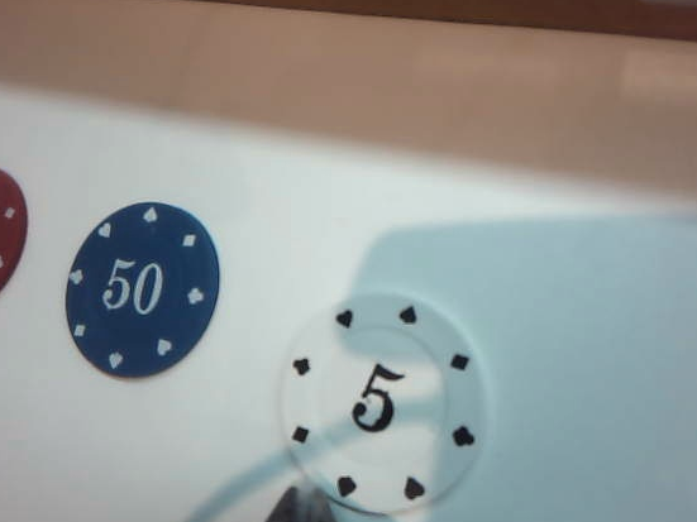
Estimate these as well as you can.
**How far away from the viewer does point (657,393) sit? A rough figure will do. Write numbers in words.**
nine centimetres

**Can you tell how far point (452,341) is from the camera? A rough figure will do. Write numbers in words.**
ten centimetres

**At what distance from the camera does point (65,25) appear? A rough figure will do. Write numbers in words.**
fifteen centimetres

**Say the depth of point (583,288). A rough figure will do. Write numbers in words.**
ten centimetres

**Tell me the distance between the camera and point (348,373). A rough figure will do. Write numbers in words.**
eleven centimetres

**distance camera point (421,417)
A rough figure will do. Write numbers in words.**
ten centimetres

**Give me the depth of point (419,307). A rough figure will do. Write numbers in words.**
eleven centimetres

